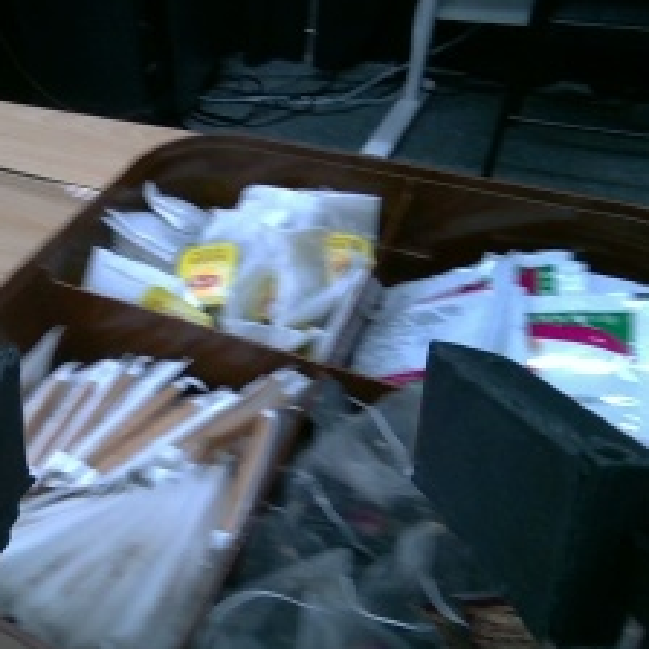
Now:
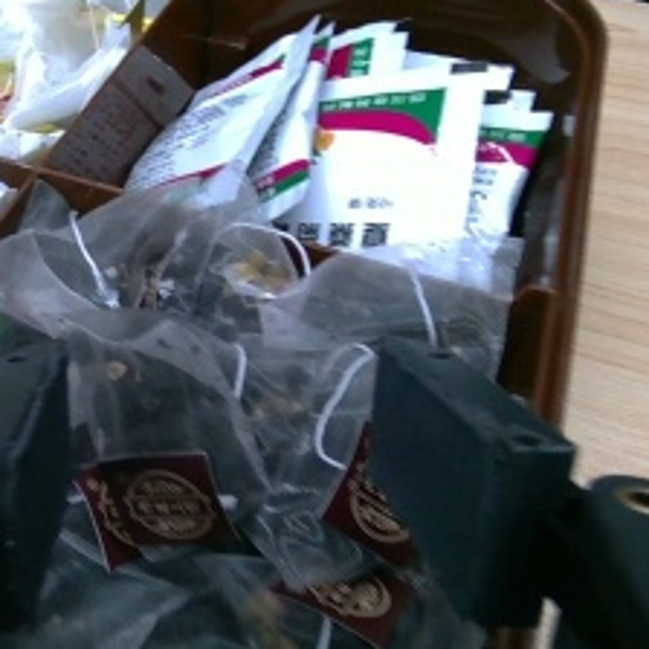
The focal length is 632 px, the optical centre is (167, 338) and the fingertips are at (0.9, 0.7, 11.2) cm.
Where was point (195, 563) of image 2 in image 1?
out of view
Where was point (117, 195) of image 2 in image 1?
[392, 389]
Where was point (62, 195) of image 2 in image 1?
[342, 385]
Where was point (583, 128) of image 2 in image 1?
out of view
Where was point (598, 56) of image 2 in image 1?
out of view
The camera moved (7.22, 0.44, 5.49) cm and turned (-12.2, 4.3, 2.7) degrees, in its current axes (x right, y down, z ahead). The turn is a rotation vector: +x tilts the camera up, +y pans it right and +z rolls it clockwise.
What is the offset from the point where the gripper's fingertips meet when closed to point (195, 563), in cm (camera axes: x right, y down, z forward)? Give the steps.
Match in image 1: out of view, so can't triangulate
Depth ≈ 12.0 cm
Right of the camera = (x − centre x) × depth / focal length = (195 − 167) × 12.0 / 632 = 0.5 cm
Down from the camera = (y − centre y) × depth / focal length = (563 − 338) × 12.0 / 632 = 4.3 cm
Offset = (right, down, depth) − fingertips = (0.5, 4.3, 12.0) − (0.9, 0.7, 11.2) = (-0.4, 3.6, 0.8) cm
Would the fingertips close on that exact spot? no
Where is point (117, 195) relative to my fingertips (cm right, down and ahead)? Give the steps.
Match in image 1: (392, 389)
Lens distortion: small
Without the rotation = (392, 389) rotated by (12.2, -4.3, -2.7) degrees = (340, 245)
Shift in x = 340 − 117 = 223 px
Pixels from centre = 340 − 167 = 173 px
Depth = (focal length × move right − pixels from centre × move ahead) / shift = (632 × 7.22 − 173 × 5.49) / 223 = (4563.04 − 949.77) / 223 = 3613.27 / 223 = 16.2 cm
Right of the camera = (x − centre x) × depth / focal length = (117 − 167) × 16.2 / 632 = -1.3 cm
Down from the camera = (y − centre y) × depth / focal length = (195 − 338) × 16.2 / 632 = -3.7 cm
Offset = (right, down, depth) − fingertips = (-1.3, -3.7, 16.2) − (0.9, 0.7, 11.2) = (-2.2, -4.4, 5.0) cm
Would the fingertips close on that exact spot? no
